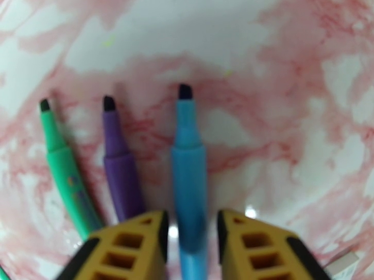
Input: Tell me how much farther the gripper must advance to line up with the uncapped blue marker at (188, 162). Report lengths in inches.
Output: 0.4 inches.
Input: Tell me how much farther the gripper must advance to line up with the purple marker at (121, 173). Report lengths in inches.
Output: 0.3 inches.
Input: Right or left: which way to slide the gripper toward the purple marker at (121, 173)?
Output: Left.
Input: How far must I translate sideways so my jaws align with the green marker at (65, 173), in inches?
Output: 2.5 inches left.
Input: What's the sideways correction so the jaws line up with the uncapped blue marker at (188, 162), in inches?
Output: 0.2 inches left.
